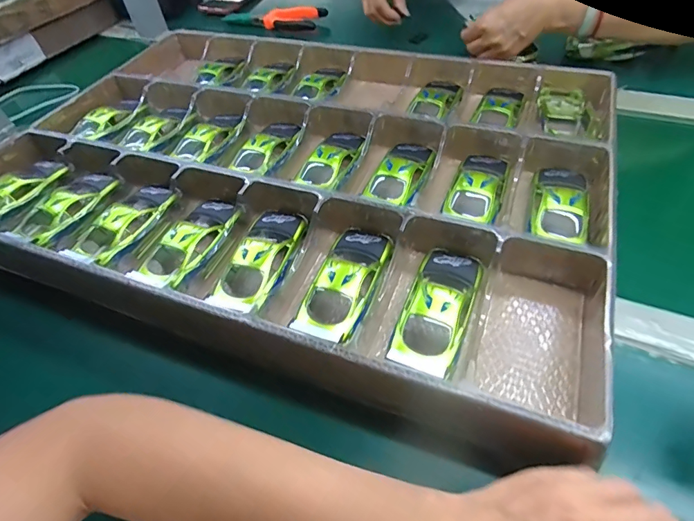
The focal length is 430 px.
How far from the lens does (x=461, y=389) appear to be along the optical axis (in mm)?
270

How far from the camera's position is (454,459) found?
0.328 meters

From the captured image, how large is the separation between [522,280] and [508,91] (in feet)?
0.923

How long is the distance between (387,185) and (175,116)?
1.005ft

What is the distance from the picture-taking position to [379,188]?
442 mm

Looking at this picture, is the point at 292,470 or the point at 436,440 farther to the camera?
the point at 436,440

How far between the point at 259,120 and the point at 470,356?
39.0 centimetres

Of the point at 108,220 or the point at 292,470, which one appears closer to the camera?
the point at 292,470

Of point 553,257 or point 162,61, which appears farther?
point 162,61

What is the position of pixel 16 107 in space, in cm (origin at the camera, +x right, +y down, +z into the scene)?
(-51.9, -24.1, 66.9)

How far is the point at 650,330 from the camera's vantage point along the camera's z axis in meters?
0.347

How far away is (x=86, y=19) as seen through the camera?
80.1 centimetres

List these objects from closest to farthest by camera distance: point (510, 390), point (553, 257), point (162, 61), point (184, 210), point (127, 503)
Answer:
point (127, 503) → point (510, 390) → point (553, 257) → point (184, 210) → point (162, 61)

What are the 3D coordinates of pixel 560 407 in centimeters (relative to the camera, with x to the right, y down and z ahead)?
(15.1, 10.4, 30.4)

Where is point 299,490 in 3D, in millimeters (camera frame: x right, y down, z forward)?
(-26, 127, 237)

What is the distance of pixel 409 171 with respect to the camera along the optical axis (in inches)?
17.15

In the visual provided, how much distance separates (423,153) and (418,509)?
0.354 meters

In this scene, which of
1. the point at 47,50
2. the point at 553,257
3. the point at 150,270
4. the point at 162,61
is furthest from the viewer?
the point at 47,50

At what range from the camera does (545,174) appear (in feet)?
1.417

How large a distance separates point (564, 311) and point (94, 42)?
947 mm

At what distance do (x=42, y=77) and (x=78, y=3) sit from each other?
0.150 meters

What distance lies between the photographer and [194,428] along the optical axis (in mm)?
235

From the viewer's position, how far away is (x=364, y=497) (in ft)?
0.786
